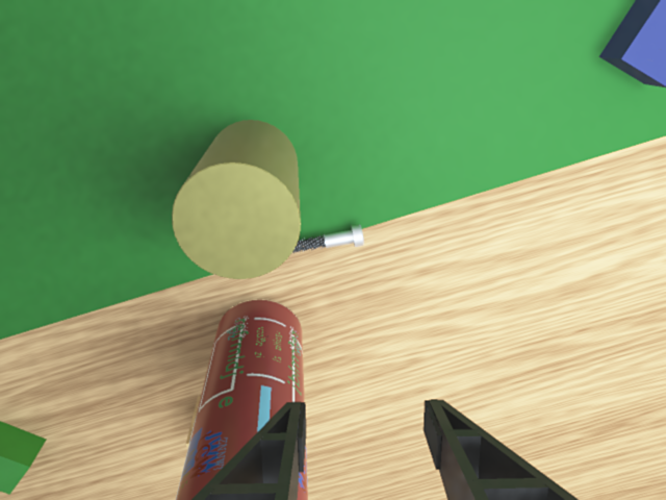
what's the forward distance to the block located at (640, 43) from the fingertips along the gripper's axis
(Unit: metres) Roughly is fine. ~0.10 m
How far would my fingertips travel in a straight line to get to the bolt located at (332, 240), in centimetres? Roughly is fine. ~12 cm
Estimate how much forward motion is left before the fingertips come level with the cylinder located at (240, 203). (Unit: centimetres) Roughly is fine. ~3 cm
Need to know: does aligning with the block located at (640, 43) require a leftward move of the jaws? no
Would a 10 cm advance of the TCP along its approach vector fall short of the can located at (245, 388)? no
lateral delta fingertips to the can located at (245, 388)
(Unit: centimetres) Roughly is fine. left 5 cm
